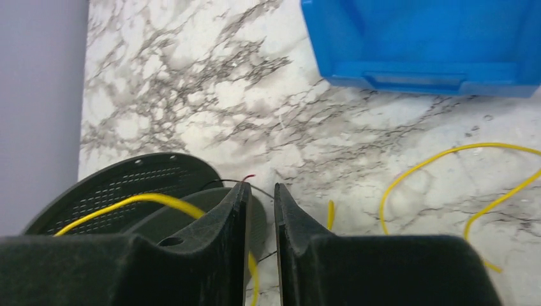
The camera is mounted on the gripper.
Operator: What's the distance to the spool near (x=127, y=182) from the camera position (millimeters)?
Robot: 205 millimeters
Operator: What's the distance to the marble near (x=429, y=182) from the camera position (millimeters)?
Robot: 245 millimeters
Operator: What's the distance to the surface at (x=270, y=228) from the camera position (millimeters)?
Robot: 329 millimeters
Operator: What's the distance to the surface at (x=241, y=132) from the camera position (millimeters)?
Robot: 368 millimeters
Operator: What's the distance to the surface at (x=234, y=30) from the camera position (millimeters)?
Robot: 394 millimeters
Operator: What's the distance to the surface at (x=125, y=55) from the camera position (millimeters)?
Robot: 550 millimeters
